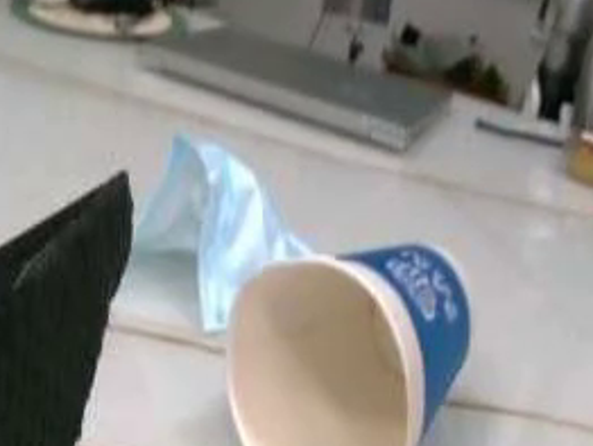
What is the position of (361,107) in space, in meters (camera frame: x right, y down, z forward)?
(0.065, -0.086, 0.720)

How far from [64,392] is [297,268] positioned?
210 mm

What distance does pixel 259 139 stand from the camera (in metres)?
0.671

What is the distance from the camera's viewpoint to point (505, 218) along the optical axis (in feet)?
1.982

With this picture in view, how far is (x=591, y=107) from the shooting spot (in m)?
0.900

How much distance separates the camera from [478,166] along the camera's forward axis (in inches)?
27.63

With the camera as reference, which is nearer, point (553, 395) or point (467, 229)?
point (553, 395)

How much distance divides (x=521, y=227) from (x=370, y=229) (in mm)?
136

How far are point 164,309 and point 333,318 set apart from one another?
0.134 metres

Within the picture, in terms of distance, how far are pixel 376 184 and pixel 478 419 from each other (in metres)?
0.270

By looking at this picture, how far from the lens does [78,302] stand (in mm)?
107

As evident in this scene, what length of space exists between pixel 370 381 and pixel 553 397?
13.5cm

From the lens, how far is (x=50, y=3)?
0.960 meters

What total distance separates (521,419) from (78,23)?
26.98 inches

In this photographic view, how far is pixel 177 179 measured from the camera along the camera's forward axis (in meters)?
0.440

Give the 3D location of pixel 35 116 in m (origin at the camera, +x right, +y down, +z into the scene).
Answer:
(-0.219, -0.068, 0.642)

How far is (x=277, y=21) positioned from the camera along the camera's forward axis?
273.6 cm

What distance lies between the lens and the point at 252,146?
25.79 inches

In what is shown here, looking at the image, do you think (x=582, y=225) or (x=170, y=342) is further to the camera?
(x=582, y=225)

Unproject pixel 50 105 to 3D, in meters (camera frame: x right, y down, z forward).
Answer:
(-0.214, -0.079, 0.669)
